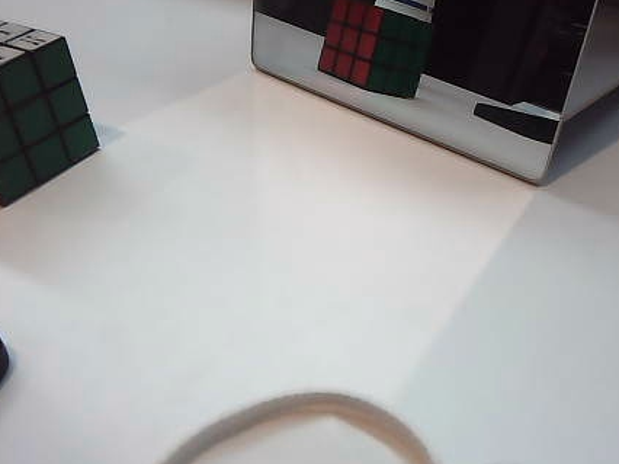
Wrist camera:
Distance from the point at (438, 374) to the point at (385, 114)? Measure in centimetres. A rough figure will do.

Approx. 16 cm.

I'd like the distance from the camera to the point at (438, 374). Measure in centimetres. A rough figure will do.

Approx. 22 cm.

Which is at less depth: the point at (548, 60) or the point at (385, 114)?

The point at (548, 60).

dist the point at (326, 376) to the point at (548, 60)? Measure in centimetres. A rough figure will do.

Approx. 16 cm.

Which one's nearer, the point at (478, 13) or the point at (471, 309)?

The point at (471, 309).

